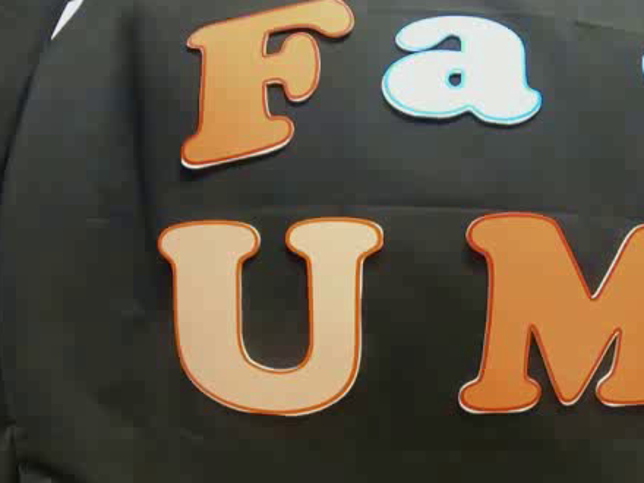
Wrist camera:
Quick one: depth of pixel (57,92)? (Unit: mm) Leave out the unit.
724
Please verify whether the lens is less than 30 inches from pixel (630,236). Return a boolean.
True
